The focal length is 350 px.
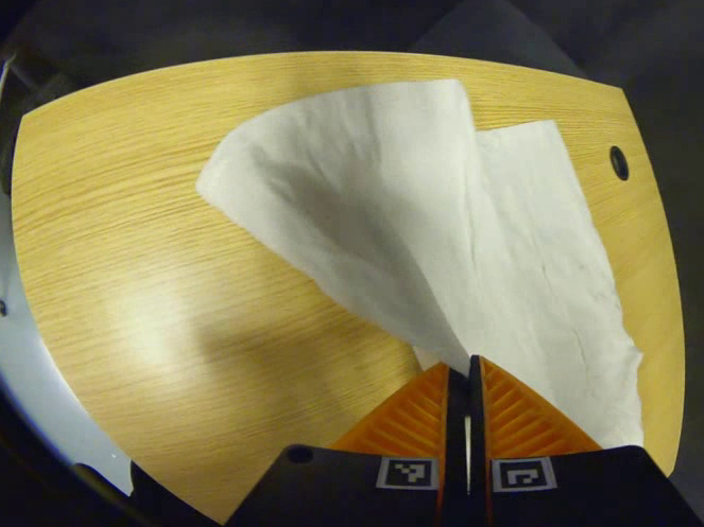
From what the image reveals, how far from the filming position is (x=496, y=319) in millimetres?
263

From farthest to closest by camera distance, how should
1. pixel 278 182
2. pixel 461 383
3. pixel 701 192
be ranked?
pixel 701 192
pixel 278 182
pixel 461 383

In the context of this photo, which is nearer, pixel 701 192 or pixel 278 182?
pixel 278 182

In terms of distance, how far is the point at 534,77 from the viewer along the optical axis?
313mm

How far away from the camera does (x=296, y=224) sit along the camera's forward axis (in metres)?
0.218

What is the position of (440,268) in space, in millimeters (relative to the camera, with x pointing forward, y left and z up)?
(248, -65, -5)

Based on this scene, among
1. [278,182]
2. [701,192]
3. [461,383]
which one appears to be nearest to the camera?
[461,383]

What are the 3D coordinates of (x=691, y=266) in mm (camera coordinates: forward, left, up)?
(349, -543, -28)

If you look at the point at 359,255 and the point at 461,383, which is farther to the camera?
the point at 359,255

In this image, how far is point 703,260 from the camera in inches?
12.82

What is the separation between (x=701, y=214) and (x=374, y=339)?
533 mm

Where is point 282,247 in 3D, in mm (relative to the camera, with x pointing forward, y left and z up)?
(220, 46, 11)

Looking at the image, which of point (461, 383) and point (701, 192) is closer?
point (461, 383)

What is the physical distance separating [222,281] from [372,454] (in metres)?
0.166

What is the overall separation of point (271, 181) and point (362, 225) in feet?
0.232

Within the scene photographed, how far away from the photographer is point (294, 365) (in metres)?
0.222

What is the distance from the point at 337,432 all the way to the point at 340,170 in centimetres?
21.2

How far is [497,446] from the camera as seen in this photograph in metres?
0.083

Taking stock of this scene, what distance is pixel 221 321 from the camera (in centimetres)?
21.2

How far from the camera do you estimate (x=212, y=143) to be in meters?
0.217

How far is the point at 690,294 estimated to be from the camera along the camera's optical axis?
0.361 meters

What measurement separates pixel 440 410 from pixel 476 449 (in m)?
0.024

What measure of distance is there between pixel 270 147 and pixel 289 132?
0.72 inches
